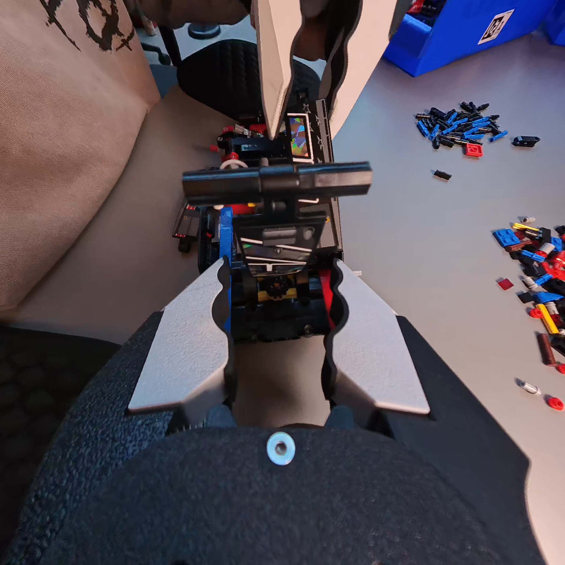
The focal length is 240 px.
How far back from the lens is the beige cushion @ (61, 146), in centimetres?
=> Its depth is about 18.9 centimetres.
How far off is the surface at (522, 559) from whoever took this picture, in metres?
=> The surface at (522, 559) sits about 0.040 metres away.
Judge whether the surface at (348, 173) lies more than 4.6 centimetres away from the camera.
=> Yes.
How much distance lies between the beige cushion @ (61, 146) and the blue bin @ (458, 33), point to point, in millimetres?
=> 467 millimetres
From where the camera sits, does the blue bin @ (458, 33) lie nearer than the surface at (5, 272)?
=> No.
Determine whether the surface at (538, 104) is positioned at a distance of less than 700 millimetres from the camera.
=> Yes.
